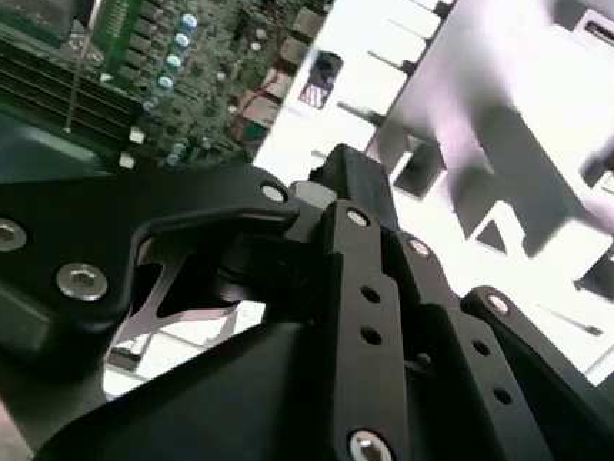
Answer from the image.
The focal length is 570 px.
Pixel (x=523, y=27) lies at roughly thirty-four centimetres from the camera.
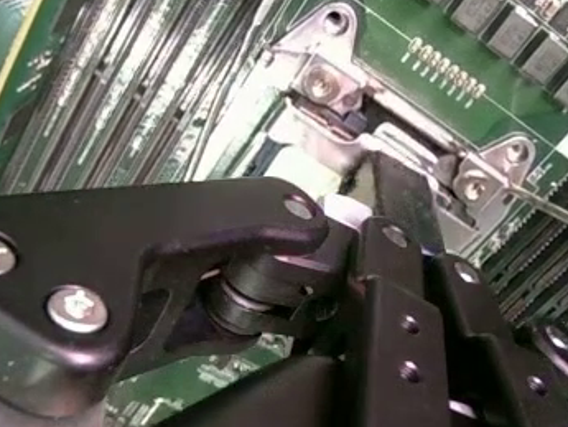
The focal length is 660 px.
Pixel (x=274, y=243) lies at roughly eleven centimetres from the camera.
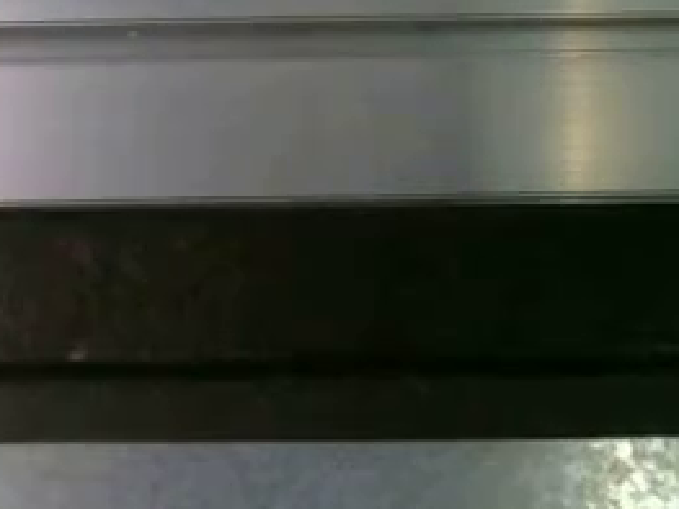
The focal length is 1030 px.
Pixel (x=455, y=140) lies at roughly twenty-three centimetres from the camera.
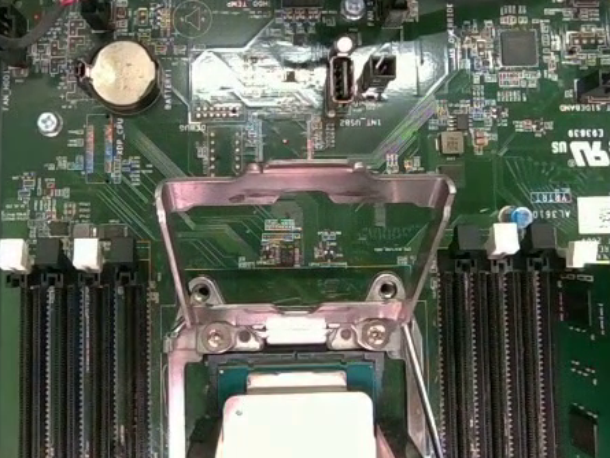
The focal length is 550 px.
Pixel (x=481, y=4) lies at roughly seventeen centimetres from the camera.
